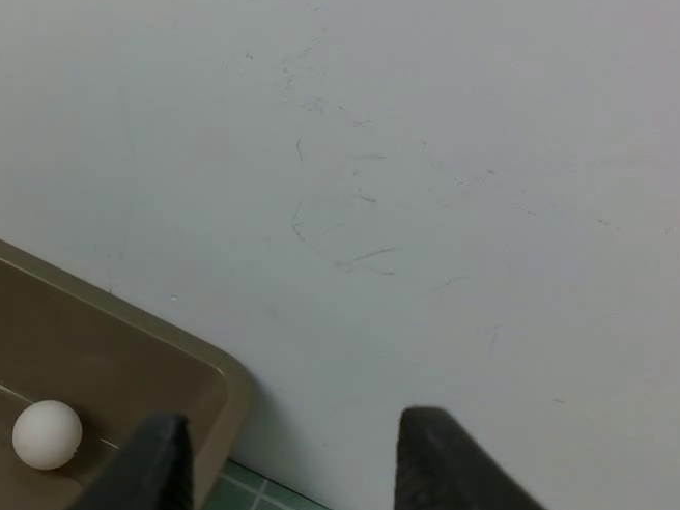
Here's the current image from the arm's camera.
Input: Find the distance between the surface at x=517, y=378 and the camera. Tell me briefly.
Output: It's roughly 50.6 centimeters from the lens.
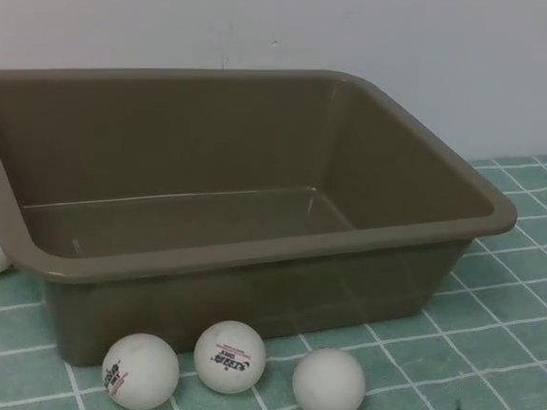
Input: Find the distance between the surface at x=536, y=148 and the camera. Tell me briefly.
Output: It's roughly 82.9 centimeters from the lens.
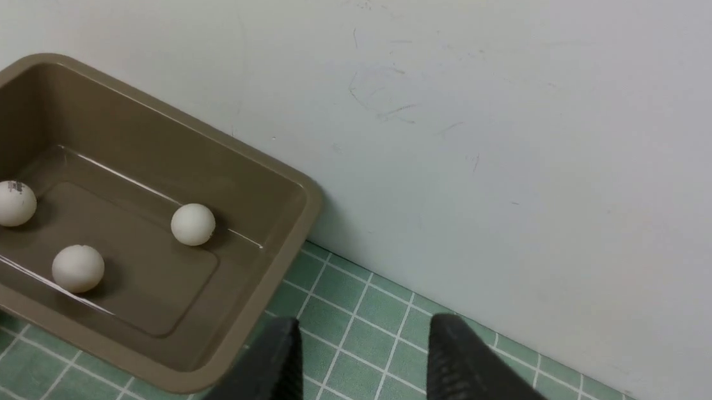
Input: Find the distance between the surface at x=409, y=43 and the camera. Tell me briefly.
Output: It's roughly 42.2 centimeters from the lens.
